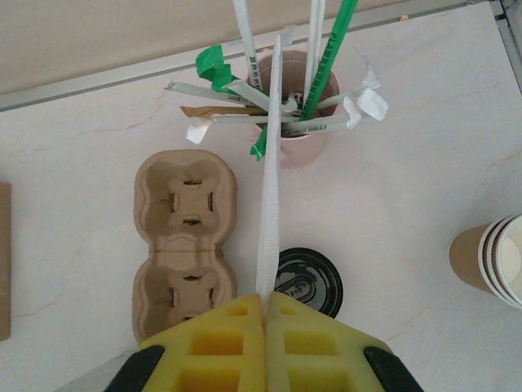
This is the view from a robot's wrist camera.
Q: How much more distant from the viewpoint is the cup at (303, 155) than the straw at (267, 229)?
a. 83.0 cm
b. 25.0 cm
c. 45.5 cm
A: b.
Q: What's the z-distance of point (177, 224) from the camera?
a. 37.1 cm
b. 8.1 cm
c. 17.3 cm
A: a.
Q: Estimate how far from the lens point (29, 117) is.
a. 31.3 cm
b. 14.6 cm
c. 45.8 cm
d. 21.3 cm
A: c.
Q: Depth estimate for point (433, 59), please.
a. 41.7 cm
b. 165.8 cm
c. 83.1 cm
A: a.
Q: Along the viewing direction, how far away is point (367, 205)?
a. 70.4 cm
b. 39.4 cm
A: b.
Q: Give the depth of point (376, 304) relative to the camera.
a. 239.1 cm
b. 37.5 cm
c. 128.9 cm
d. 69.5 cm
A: b.
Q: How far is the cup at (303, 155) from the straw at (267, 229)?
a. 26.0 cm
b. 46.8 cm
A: a.
